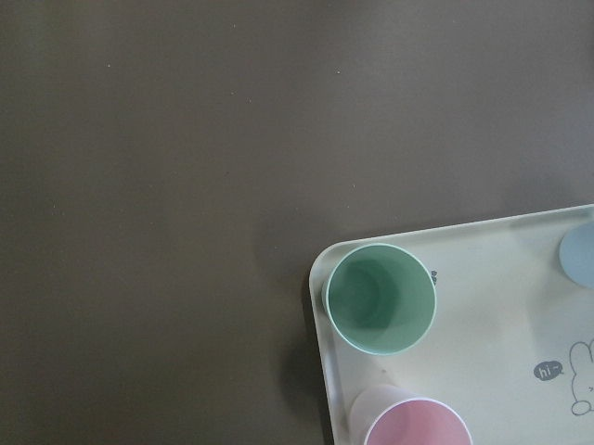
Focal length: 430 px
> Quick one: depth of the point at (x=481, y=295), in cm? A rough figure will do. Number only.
39
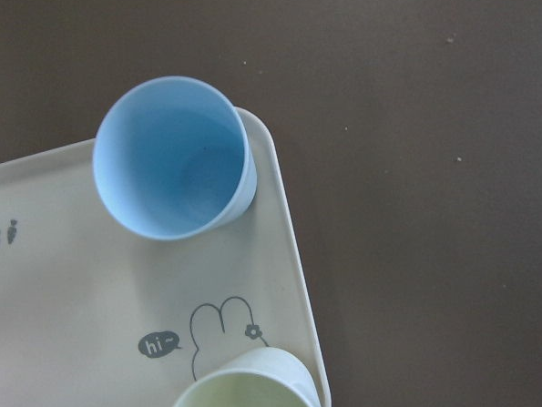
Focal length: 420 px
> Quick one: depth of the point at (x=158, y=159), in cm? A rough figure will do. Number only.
25
